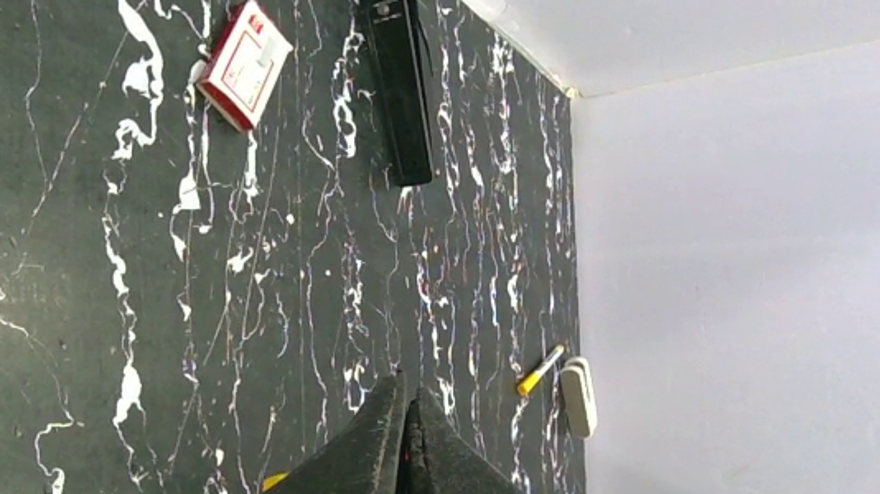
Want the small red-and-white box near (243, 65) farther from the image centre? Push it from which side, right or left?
right
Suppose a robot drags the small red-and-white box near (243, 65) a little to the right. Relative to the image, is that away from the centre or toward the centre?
toward the centre
